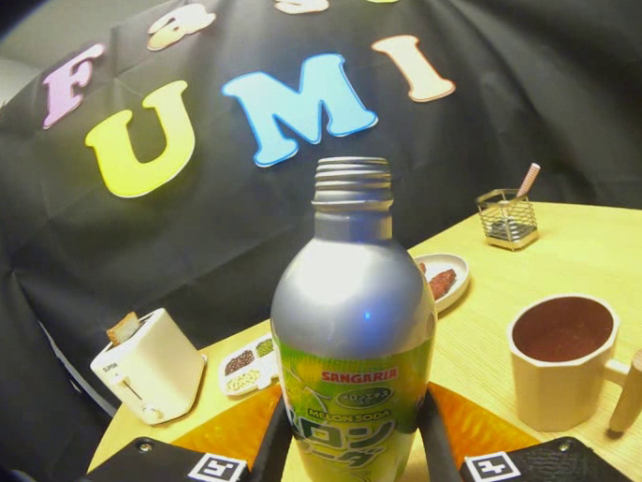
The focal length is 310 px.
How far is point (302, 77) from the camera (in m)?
0.669
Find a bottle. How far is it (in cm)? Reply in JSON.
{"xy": [351, 311], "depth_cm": 9.0}
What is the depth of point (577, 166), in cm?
75.4
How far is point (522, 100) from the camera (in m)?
0.781
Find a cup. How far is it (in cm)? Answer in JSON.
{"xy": [562, 378], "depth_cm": 14.5}
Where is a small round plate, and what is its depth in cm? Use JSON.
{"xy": [438, 261], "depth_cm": 57.1}
